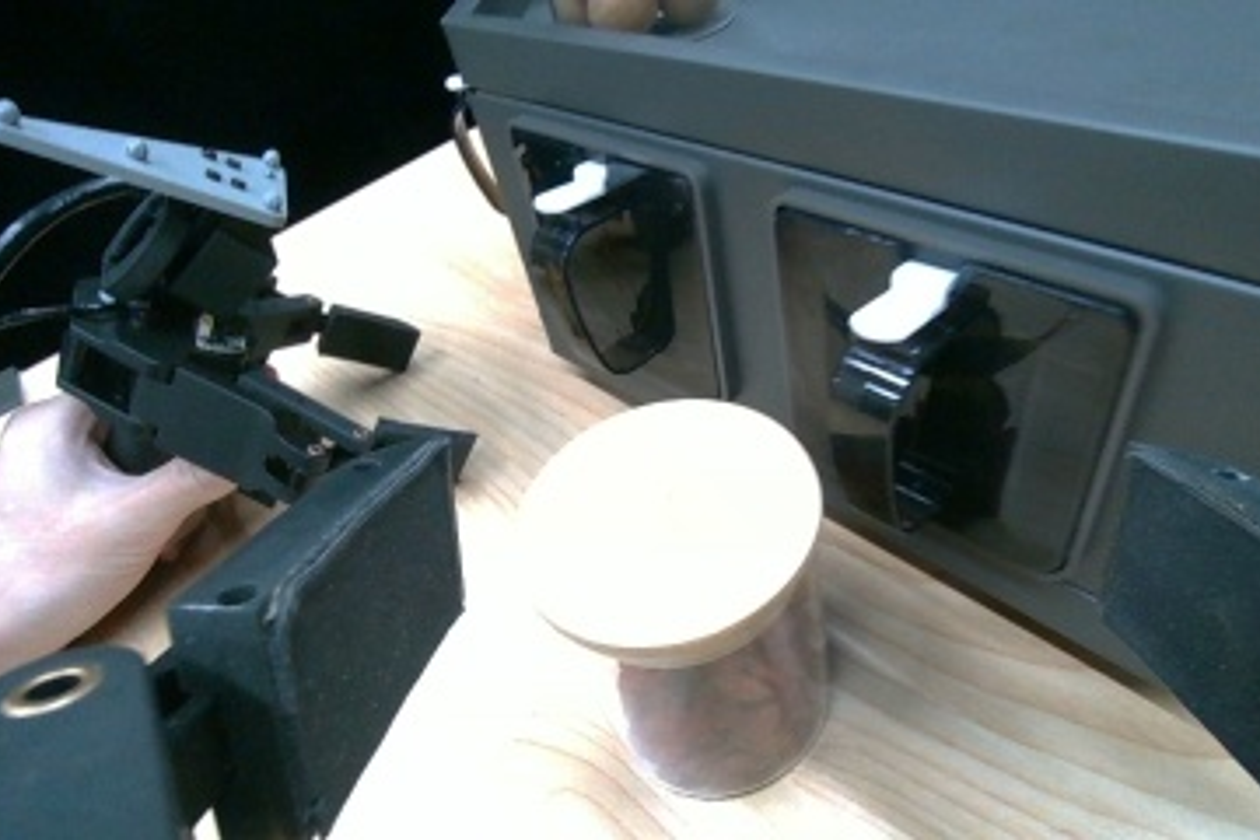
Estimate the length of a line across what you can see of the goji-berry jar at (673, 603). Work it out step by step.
Physical size ≈ 10.2 cm
Endpoints: (666, 404), (681, 792)
Apparent size = √((681 − 666)² + (792 − 404)²) = 388 px
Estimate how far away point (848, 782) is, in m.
0.199
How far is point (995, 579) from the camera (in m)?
0.202
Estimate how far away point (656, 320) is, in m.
0.236
